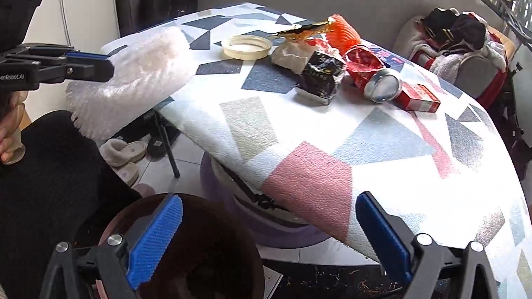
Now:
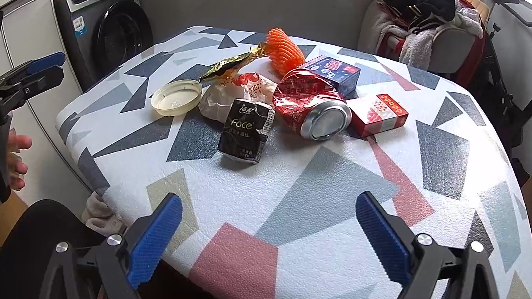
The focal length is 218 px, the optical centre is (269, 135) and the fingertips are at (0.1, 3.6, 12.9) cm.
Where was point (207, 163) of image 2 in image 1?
[282, 96]
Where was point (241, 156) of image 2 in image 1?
[317, 94]
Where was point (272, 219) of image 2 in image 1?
[345, 146]
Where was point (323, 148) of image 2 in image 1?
[377, 108]
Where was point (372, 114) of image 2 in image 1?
[415, 93]
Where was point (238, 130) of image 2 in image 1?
[318, 73]
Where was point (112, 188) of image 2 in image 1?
[176, 103]
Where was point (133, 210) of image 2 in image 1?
[202, 122]
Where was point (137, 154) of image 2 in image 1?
[207, 79]
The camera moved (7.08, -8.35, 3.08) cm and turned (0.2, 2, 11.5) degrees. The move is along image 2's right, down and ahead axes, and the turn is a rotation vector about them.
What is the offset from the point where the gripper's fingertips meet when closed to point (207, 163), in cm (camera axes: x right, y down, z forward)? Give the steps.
In image 1: (282, 96)
Lens distortion: small
With the camera's turn undone = (282, 96) rotated by (-0.2, -2, -11.5) degrees = (266, 96)
Shift in y = 96 − 163 = -67 px
Pixels from centre = 96 − 135 = -39 px
Depth = (focal length × move down − pixels from centre × move ahead) ÷ shift = (218 × (-8.35) − (-39) × 3.08) ÷ (-67) = (-1820.3 − (-120.12)) ÷ (-67) = -1700.18 ÷ (-67) = 25.4 cm
Right of the camera ≈ -7.6 cm
Down from the camera ≈ 3.4 cm
Offset = (right, down, depth) − fingertips = (-7.6, 3.4, 25.4) − (0.1, 3.6, 12.9) = (-7.7, -0.2, 12.5) cm
Between the fingers? no
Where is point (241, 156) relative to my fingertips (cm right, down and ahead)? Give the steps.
In image 1: (317, 94)
Lens distortion: small
With the camera's turn undone = (317, 94) rotated by (-0.2, -2, -11.5) degrees = (300, 87)
Shift in y = 87 − 156 = -69 px
Pixels from centre = 87 − 135 = -48 px
Depth = (focal length × move down − pixels from centre × move ahead) ÷ shift = (218 × (-8.35) − (-48) × 3.08) ÷ (-69) = (-1820.3 − (-147.84)) ÷ (-69) = -1672.46 ÷ (-69) = 24.2 cm
Right of the camera = (x − centre x) × depth ÷ focal length = (241 − 269) × 24.2 ÷ 218 = -3.1 cm
Down from the camera = (y − centre y) × depth ÷ focal length = (156 − 135) × 24.2 ÷ 218 = 2.3 cm
Offset = (right, down, depth) − fingertips = (-3.1, 2.3, 24.2) − (0.1, 3.6, 12.9) = (-3.2, -1.3, 11.3) cm
Between the fingers? no
